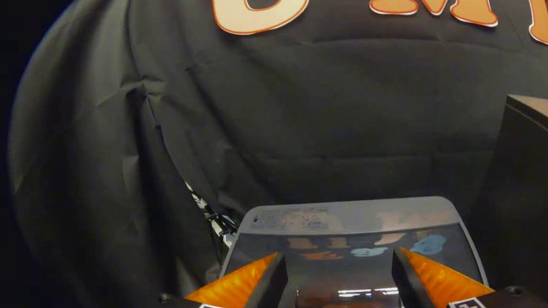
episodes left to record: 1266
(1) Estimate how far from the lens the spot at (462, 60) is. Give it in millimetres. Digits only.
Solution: 371
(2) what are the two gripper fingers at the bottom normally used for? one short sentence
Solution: They're used to grasp and hold objects.
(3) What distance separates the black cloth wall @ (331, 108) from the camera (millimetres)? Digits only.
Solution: 565
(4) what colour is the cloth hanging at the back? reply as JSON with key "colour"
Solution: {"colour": "black"}
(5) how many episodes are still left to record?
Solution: 1266 episodes
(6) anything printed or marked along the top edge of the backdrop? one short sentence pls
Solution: There are parts of large orange letters with a pale outline along the top.
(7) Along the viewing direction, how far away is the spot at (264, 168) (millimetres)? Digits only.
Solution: 741
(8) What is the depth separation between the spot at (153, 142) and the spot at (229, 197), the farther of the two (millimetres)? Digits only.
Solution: 204
